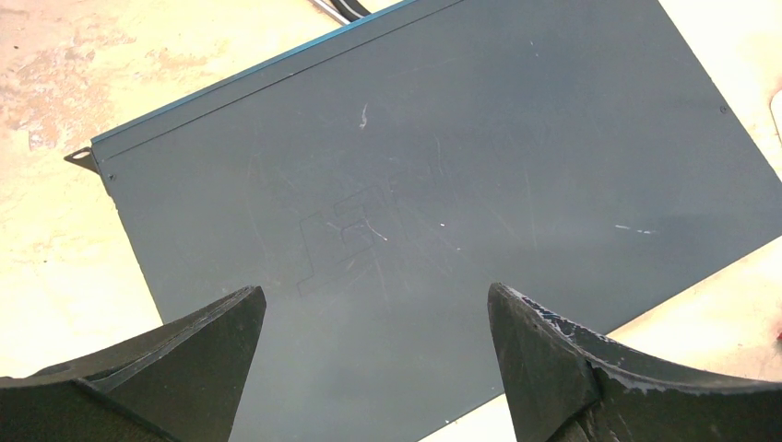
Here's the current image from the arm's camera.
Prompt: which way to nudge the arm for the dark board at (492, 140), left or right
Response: right

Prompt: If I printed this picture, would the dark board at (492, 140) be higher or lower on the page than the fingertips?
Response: higher

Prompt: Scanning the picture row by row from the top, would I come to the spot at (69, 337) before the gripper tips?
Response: no

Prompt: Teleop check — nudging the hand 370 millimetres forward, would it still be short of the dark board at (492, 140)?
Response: no

